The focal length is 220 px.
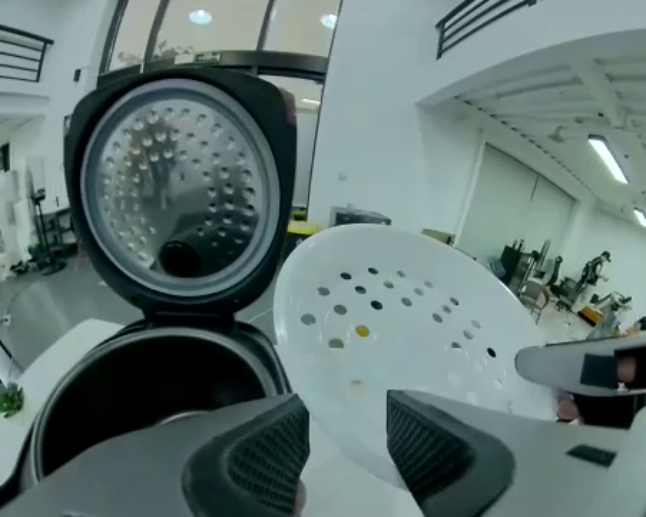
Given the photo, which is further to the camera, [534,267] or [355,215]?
[534,267]

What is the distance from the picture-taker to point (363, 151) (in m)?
2.593

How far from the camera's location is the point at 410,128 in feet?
8.189

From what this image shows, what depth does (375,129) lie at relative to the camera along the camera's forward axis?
250.5 cm

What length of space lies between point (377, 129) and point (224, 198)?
2874mm

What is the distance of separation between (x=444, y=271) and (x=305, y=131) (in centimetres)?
307.5

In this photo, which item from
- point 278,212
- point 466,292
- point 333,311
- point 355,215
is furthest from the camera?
point 355,215

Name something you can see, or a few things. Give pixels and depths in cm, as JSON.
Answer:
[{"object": "steamer tray", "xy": [381, 322], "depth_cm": 14.3}]

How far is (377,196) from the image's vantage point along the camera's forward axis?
277.2 cm

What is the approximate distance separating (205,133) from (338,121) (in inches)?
110.03

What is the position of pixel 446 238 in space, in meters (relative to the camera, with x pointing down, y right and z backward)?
(-0.341, 1.844, -2.977)

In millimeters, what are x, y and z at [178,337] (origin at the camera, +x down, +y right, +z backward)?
(87, -172, -222)

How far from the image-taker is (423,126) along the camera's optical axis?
97.87 inches

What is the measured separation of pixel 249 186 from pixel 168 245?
117 mm

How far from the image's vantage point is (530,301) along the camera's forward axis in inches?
100.78

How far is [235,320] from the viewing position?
276 mm

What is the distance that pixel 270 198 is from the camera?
8.59 inches

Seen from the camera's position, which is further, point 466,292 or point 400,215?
point 400,215
